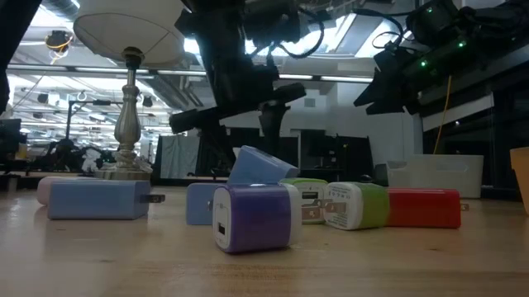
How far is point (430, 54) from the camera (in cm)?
47.1
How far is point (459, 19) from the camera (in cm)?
45.3
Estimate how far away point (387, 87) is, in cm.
46.8
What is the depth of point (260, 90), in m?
0.290
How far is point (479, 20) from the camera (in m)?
0.426
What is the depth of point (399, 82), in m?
0.451
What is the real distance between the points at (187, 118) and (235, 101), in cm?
6.4
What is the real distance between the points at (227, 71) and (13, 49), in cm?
33.8
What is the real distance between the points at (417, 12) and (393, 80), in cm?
15.5
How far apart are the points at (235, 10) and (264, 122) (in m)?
0.147
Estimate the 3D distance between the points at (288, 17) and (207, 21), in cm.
9.7
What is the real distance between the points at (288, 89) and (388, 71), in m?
0.199
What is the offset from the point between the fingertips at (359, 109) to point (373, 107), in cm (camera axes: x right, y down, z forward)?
3.3, -0.5, 1.1
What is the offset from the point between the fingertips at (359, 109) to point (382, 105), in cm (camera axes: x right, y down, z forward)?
4.9, -0.9, 0.2
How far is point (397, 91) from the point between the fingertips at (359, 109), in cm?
8.5
